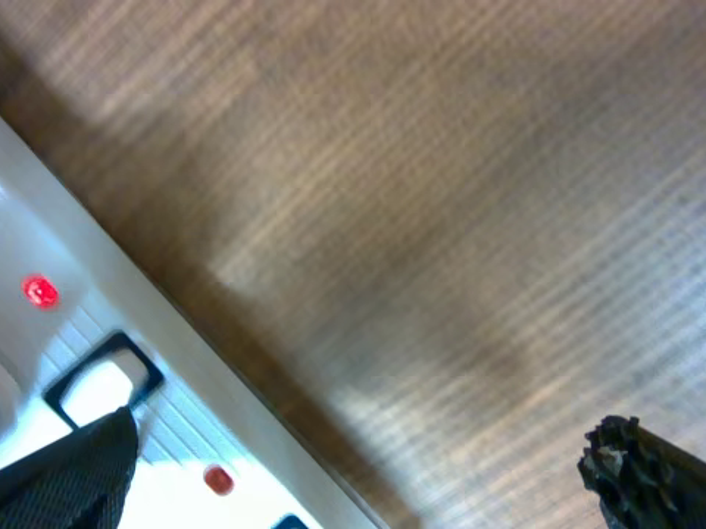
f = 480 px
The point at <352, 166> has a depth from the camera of 10.7 cm.
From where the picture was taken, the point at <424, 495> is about 12.1 cm away.
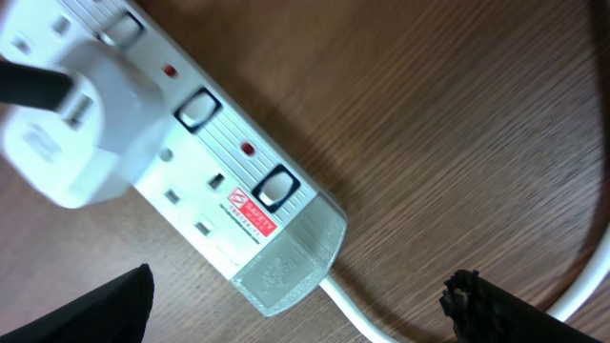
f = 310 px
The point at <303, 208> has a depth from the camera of 15.2 cm.
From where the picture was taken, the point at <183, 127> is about 15.0 cm away.
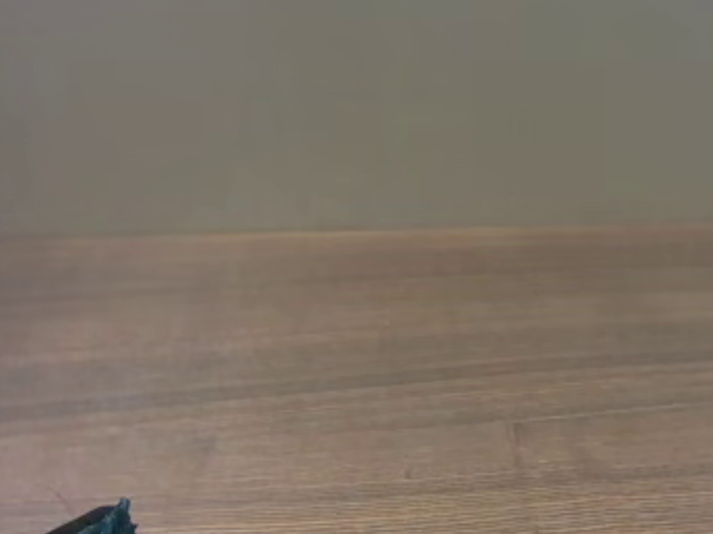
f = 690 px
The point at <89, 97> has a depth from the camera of 59.4 cm.
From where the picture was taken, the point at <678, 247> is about 56.8 cm away.
